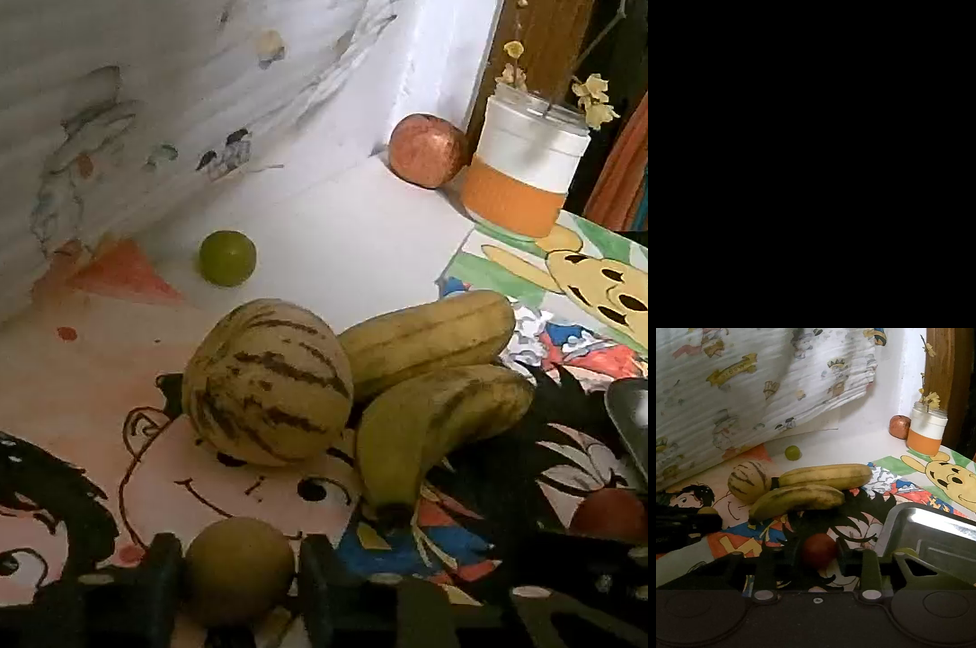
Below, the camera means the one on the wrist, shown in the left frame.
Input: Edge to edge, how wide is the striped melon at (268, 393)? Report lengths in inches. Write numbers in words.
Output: Two inches.
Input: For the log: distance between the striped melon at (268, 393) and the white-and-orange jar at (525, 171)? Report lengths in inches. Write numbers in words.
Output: Fourteen inches.
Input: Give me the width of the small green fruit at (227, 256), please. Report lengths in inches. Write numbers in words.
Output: One inch.
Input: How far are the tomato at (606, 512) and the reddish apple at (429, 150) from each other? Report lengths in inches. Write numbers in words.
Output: Fifteen inches.
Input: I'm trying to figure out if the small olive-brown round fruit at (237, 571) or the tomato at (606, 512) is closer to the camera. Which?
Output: The small olive-brown round fruit.
